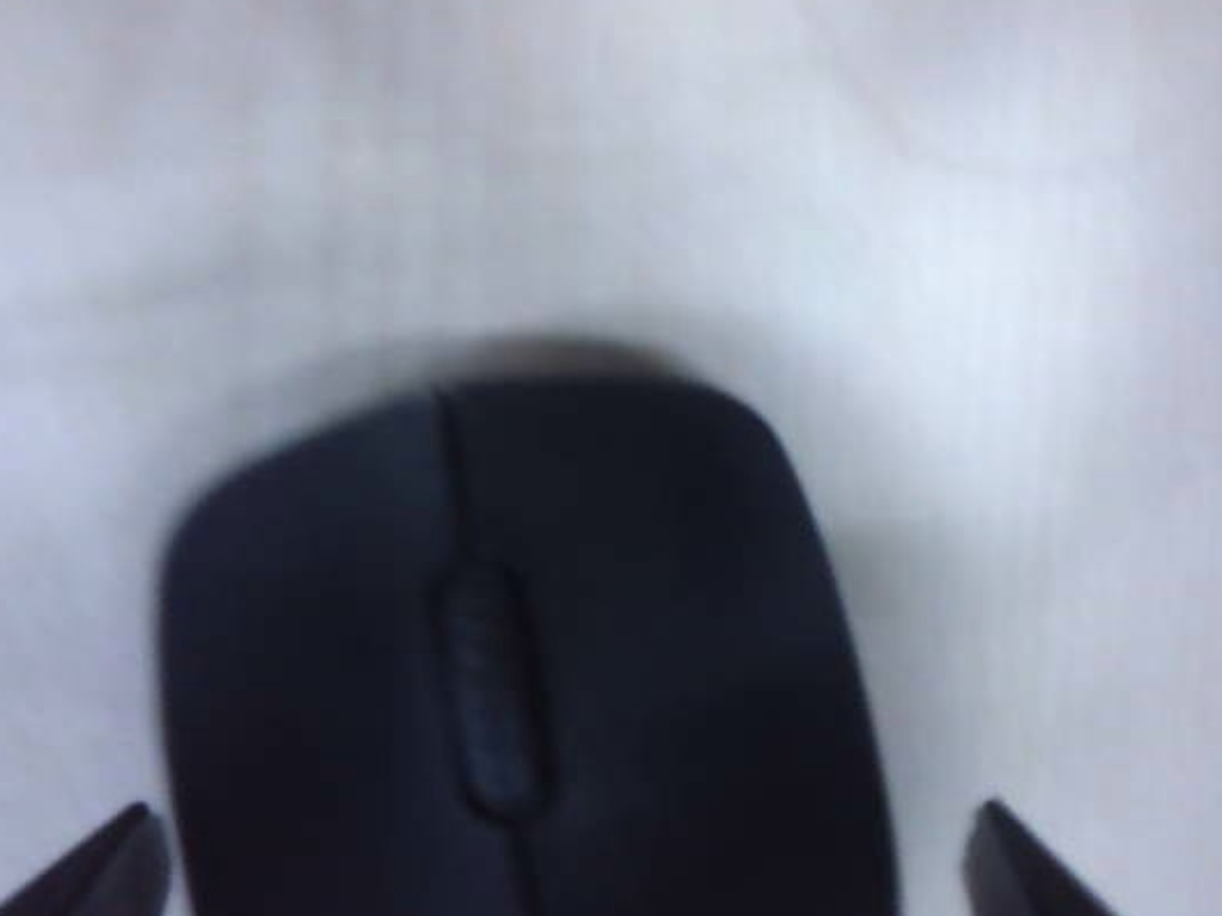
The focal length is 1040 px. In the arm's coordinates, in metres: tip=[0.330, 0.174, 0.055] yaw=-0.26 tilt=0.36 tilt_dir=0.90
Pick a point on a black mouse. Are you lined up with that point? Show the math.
Black mouse: pixel (516, 703)
Where the gripper would land: (566, 818)
Offset right in the picture: about -0.005 m
Offset up in the picture: about 0.015 m
Picture right, in the arm's axes = (cos(yaw), sin(yaw)) = (cos(-0.26), sin(-0.26)) = (0.966, -0.257)
Picture up, in the arm's axes = (-sin(yaw), cos(yaw)) = (0.257, 0.966)
Move = offset right * picture right + offset up * picture up = -0.005 * (0.966, -0.257) + 0.015 * (0.257, 0.966) = (-0.001, 0.016) m
Goal = tip + move = (0.330, 0.174) + (-0.001, 0.016) = (0.329, 0.190) m
Distance to move = sqrt((-0.001)^2 + 0.016^2) = 0.016 m
Lined up (within 0.02 m)? 0.016 < 0.02, so yes
